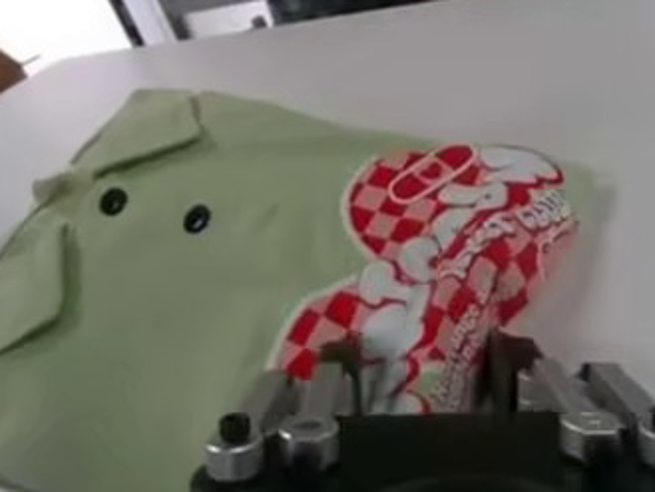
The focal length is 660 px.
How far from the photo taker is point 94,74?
72.5 cm

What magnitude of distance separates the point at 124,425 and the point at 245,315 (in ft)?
0.202

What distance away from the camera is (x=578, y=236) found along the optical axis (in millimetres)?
265

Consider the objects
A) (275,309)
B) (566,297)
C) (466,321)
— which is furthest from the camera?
(275,309)

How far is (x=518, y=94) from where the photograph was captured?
14.69 inches

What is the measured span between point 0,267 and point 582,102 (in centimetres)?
33.9

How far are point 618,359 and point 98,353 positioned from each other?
22.2cm

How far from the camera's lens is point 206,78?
1.928ft

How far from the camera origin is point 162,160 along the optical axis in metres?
0.417

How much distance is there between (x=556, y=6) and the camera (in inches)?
17.65

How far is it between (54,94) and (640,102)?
1.951 ft

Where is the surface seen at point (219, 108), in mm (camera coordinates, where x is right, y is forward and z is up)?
(-68, 438, 90)

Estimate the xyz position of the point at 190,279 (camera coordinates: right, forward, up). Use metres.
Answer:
(-0.063, 0.323, -0.015)

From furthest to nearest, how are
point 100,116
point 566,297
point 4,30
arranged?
1. point 4,30
2. point 100,116
3. point 566,297

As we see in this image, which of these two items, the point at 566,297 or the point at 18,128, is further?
the point at 18,128

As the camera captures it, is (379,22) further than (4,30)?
No

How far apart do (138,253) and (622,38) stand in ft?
1.005

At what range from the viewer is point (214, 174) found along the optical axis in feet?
1.253

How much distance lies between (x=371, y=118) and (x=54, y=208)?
0.202 m

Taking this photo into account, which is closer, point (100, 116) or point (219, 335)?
point (219, 335)

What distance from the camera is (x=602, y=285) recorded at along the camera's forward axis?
0.788 ft

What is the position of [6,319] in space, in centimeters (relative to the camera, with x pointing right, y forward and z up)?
(-15.8, 35.5, -3.6)

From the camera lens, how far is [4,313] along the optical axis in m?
0.360
